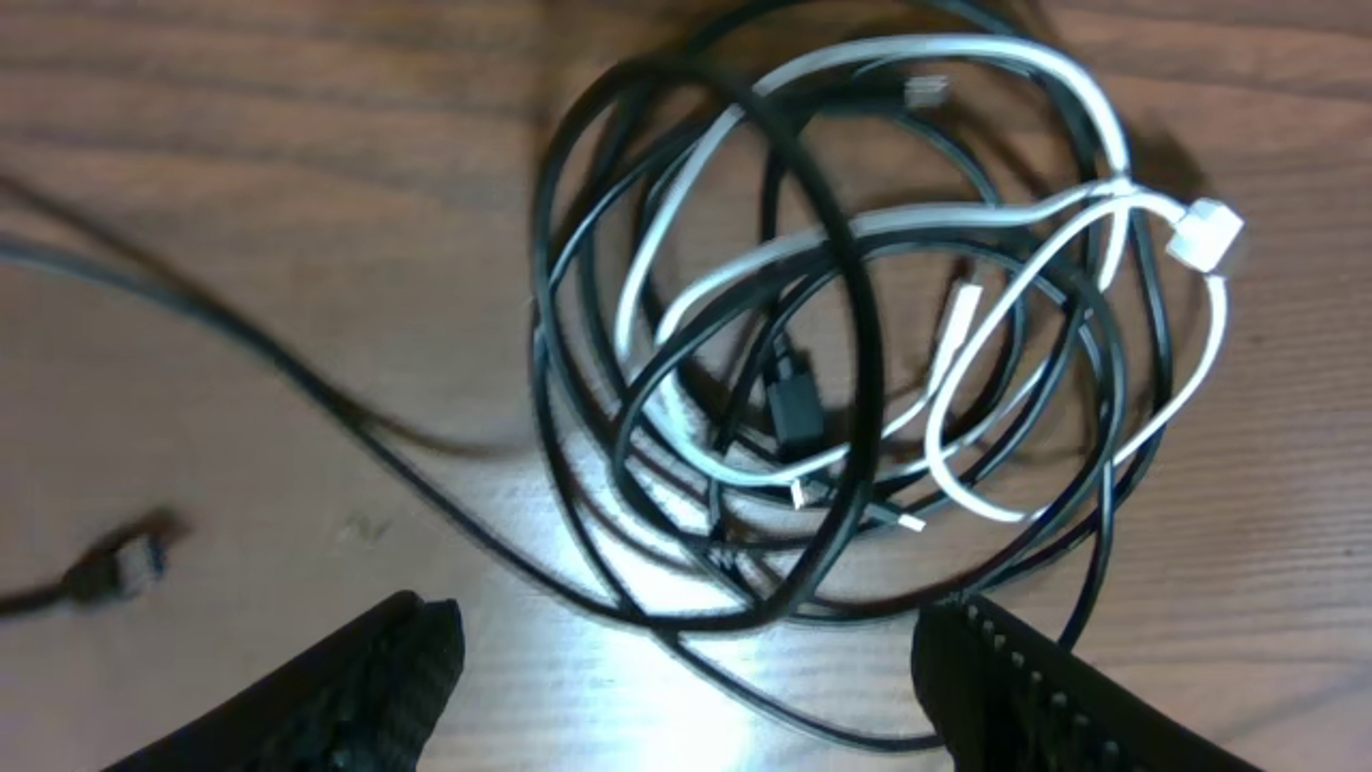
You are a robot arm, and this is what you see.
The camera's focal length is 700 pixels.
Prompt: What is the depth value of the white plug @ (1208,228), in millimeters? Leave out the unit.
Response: 165

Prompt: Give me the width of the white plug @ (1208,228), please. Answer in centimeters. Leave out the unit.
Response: 1.4

